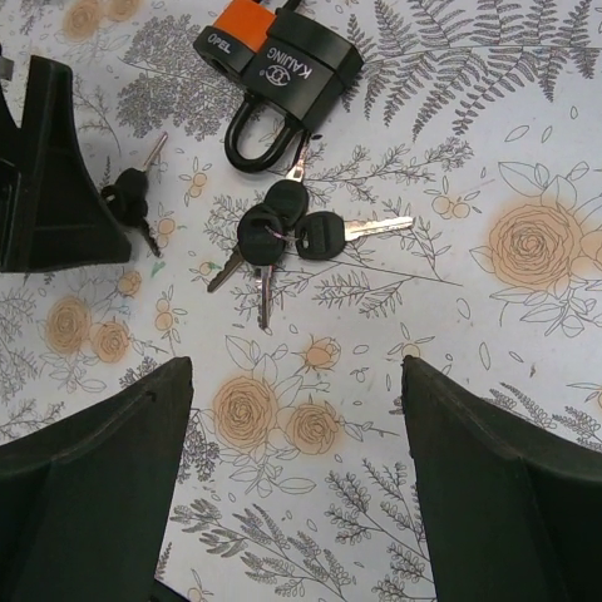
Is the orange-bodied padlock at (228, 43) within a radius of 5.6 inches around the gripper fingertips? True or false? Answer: false
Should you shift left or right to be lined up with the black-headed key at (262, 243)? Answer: left
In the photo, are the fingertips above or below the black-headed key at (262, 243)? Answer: below
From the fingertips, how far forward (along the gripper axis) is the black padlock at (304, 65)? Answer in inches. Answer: about 7.4 inches
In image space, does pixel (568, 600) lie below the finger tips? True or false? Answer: true
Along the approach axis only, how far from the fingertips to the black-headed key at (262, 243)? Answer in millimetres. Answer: about 116 millimetres
